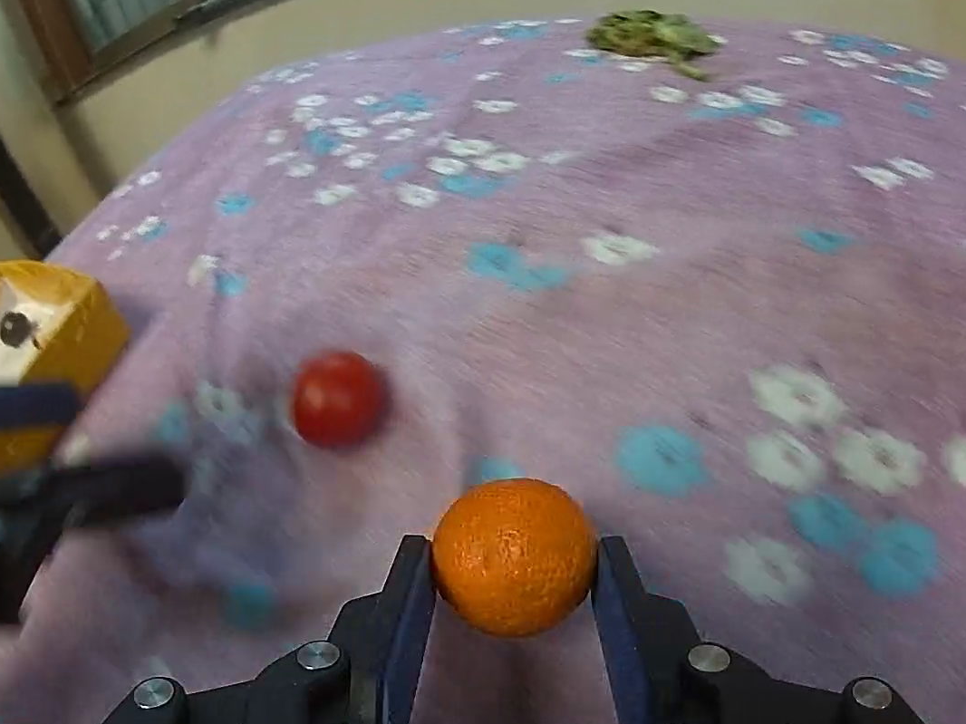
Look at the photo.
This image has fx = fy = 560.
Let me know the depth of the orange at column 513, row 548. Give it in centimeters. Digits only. 10.5
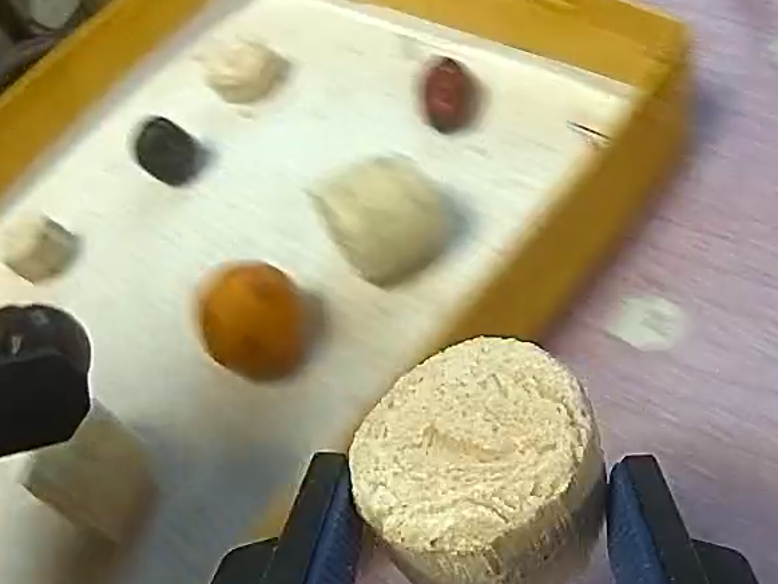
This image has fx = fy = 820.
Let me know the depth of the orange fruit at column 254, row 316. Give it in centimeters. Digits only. 21.9
